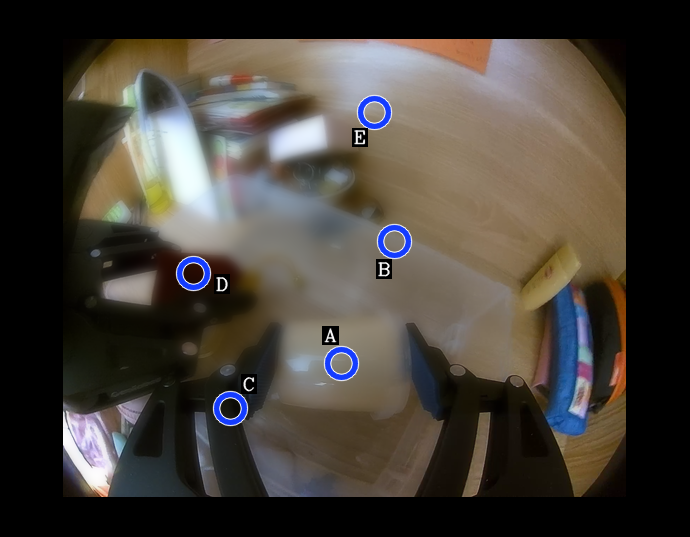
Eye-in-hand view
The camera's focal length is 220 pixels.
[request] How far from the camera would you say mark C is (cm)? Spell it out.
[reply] Five centimetres
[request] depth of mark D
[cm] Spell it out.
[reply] Eleven centimetres
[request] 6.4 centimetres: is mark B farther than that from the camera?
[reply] Yes
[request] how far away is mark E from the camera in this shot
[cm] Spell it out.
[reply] Nineteen centimetres
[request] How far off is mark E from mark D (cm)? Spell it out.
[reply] Twenty-three centimetres
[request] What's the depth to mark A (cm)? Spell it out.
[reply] Nine centimetres
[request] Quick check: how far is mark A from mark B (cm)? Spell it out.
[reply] Nine centimetres
